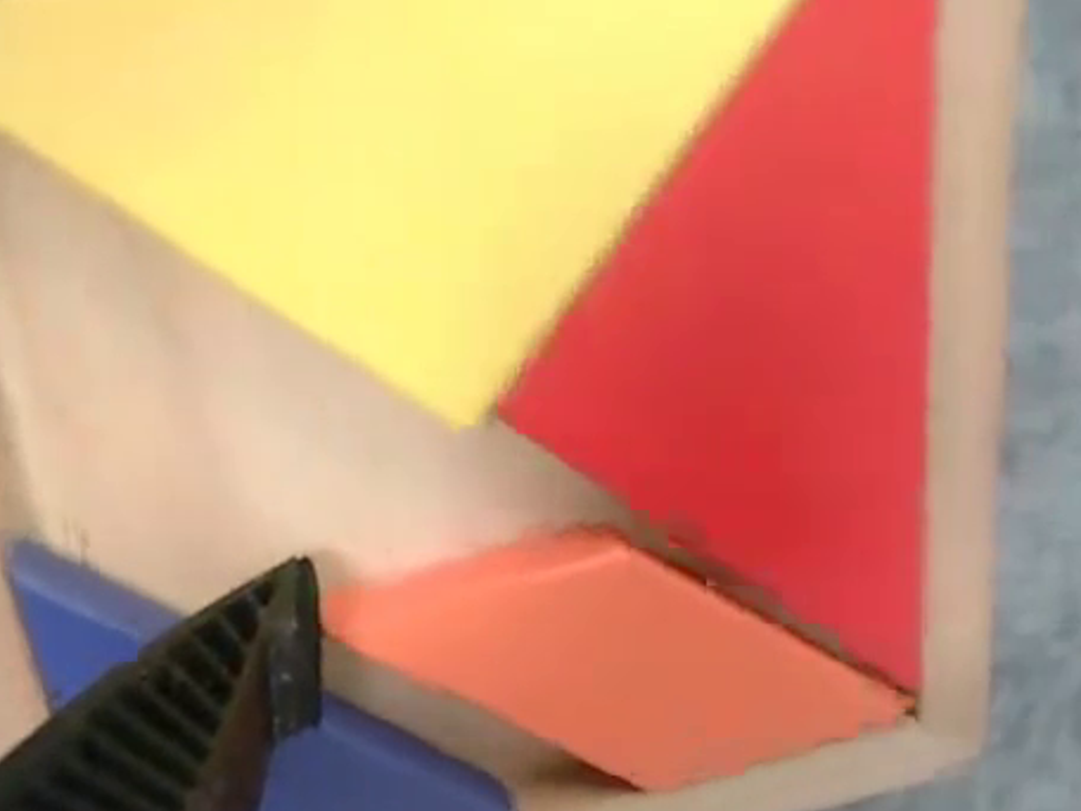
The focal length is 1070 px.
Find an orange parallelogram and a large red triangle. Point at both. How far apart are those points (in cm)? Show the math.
Orange parallelogram: pixel (627, 672), depth ≈ 12.4 cm
Large red triangle: pixel (769, 364), depth ≈ 11.7 cm
Offset across the image ≈ 3.8 cm
Depth offset = 12.4 − 11.7 = 0.7 cm
Total distance = √(offset across the image² + depth offset²) = √(3.8² + 0.7²) = 3.9 cm
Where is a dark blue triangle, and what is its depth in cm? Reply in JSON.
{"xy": [366, 790], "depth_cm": 12.5}
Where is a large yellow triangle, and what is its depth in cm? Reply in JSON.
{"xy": [392, 129], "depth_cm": 10.2}
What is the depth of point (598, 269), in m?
0.110
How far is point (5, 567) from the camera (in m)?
0.109
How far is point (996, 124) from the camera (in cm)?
11.4
